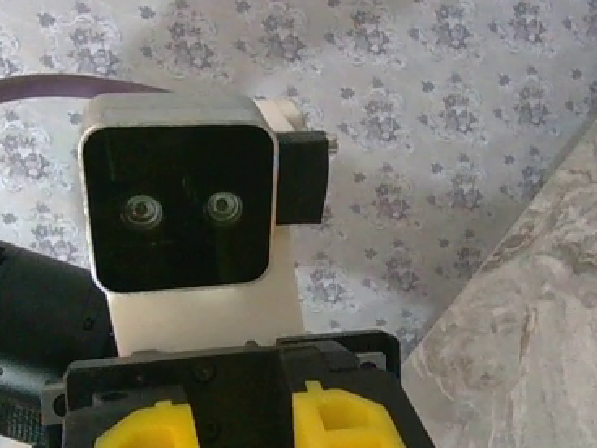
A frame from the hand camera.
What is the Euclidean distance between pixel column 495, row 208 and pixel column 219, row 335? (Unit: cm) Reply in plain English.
As the crow flies, pixel column 495, row 208 to pixel column 219, row 335 is 60 centimeters.
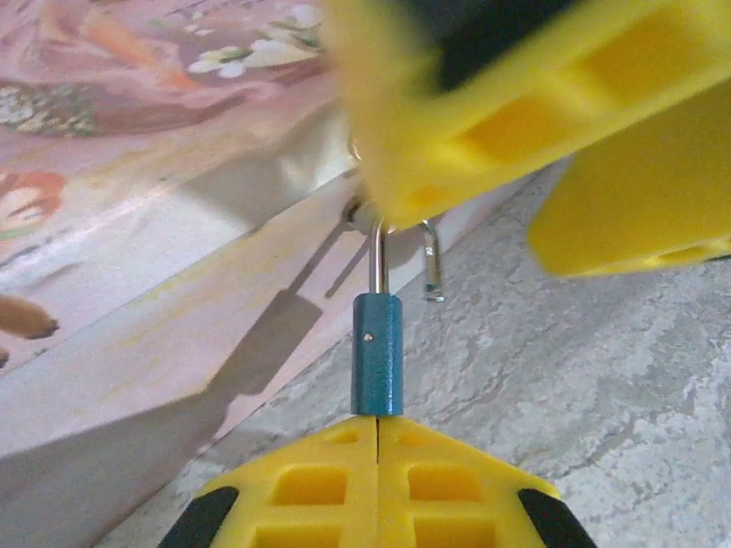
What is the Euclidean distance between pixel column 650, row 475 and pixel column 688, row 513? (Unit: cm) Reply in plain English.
As the crow flies, pixel column 650, row 475 to pixel column 688, row 513 is 1 centimeter.
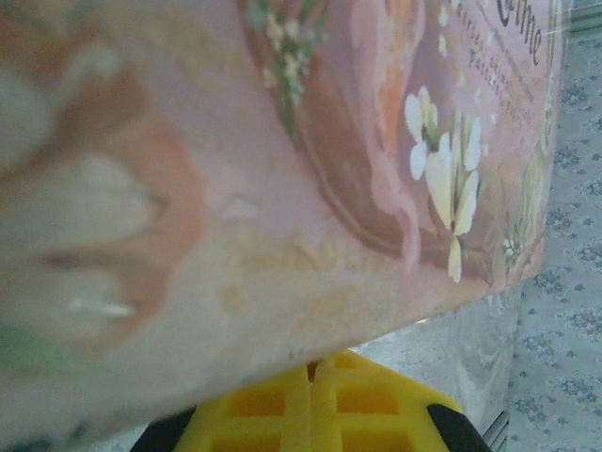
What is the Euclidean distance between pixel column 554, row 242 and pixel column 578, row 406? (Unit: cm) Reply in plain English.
As the crow flies, pixel column 554, row 242 to pixel column 578, row 406 is 28 centimeters.
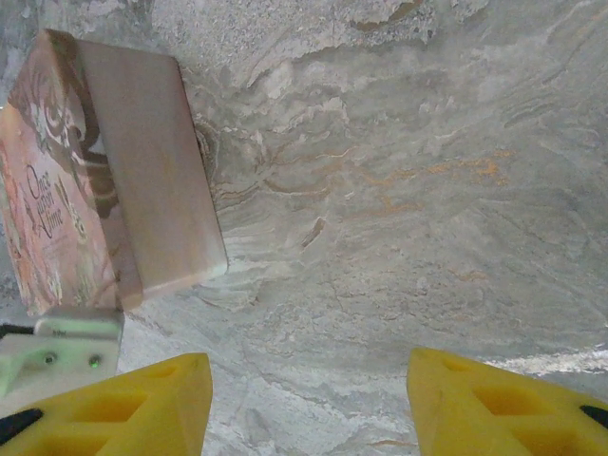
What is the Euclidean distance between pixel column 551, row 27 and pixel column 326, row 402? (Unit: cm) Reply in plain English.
As the crow flies, pixel column 551, row 27 to pixel column 326, row 402 is 23 centimeters.
